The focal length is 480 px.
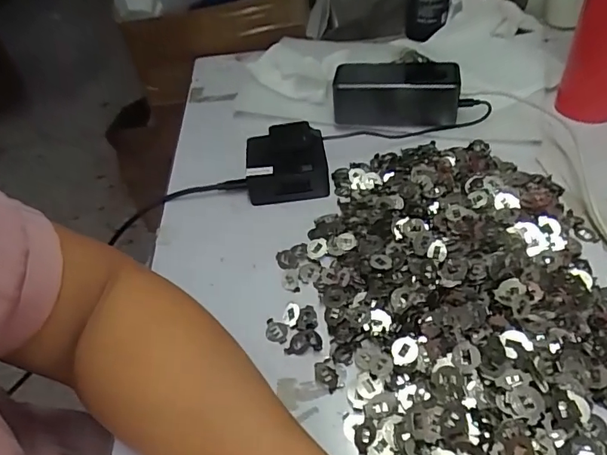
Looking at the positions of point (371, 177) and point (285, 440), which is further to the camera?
point (371, 177)

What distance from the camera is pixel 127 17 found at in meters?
0.70

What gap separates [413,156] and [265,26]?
0.37m

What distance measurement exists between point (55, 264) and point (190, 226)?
190 mm

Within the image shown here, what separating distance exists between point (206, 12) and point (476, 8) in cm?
38.2

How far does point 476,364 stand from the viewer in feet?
0.97

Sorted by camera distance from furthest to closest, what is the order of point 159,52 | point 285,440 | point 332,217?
1. point 159,52
2. point 332,217
3. point 285,440

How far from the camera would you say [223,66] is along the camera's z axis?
67.6 cm

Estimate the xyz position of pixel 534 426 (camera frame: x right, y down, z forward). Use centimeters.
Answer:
(13.2, 11.4, 27.4)

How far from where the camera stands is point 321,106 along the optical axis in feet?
1.80

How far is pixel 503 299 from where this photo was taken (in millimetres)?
325

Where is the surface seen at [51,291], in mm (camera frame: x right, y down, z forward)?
(-139, 35, 265)

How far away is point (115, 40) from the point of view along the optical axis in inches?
31.61

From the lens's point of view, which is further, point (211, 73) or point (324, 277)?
point (211, 73)

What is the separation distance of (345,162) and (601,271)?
0.803 feet

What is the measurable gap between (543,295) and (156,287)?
262 millimetres

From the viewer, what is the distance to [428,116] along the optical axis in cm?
50.6

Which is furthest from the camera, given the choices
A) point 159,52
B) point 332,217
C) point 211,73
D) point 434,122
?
point 159,52

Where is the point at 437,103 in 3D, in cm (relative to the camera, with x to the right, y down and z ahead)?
(13.9, -12.9, 49.8)

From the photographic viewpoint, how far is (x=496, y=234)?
367 mm

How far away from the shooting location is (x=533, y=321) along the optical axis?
320 mm

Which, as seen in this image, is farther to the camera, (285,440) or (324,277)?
(324,277)

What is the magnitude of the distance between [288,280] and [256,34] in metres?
0.48
